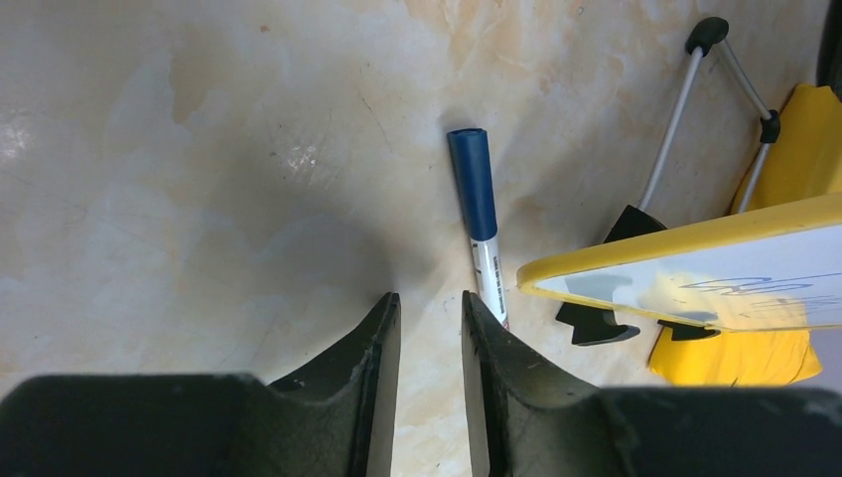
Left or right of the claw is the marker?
Right, as far as I can tell.
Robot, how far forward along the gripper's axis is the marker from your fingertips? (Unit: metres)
Roughly 0.027 meters.
